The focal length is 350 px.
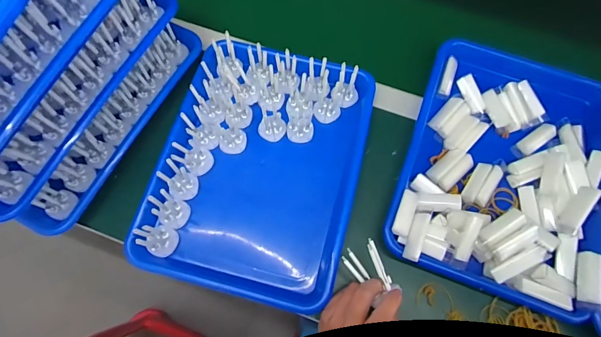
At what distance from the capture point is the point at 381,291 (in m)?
0.372

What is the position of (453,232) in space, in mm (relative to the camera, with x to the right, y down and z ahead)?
(185, 78, 428)

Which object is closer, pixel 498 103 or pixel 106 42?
pixel 106 42

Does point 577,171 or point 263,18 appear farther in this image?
point 263,18

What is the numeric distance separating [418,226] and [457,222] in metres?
0.051

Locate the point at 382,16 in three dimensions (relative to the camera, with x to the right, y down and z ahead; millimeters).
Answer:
(146, -270, 631)

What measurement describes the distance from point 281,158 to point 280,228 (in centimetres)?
9.5

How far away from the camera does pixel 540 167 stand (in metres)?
0.456

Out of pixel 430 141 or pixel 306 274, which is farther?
pixel 430 141

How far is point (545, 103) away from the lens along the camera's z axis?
0.497m

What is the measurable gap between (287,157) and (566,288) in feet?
1.200

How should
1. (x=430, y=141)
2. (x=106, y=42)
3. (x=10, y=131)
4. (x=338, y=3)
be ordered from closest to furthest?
(x=10, y=131), (x=106, y=42), (x=430, y=141), (x=338, y=3)

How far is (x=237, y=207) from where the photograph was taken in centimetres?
46.8

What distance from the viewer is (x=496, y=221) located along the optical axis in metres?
0.447

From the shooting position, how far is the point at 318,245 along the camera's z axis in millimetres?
440

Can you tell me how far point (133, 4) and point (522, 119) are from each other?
524 mm

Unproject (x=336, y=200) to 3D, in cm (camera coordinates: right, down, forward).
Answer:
(4.6, 4.1, 45.2)

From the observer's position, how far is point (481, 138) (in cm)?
47.5

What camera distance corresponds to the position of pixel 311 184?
46.9cm

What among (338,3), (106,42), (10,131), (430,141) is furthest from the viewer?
(338,3)

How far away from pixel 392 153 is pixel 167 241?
314 millimetres

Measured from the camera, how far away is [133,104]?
0.477 m

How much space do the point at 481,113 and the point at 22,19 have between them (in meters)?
0.537
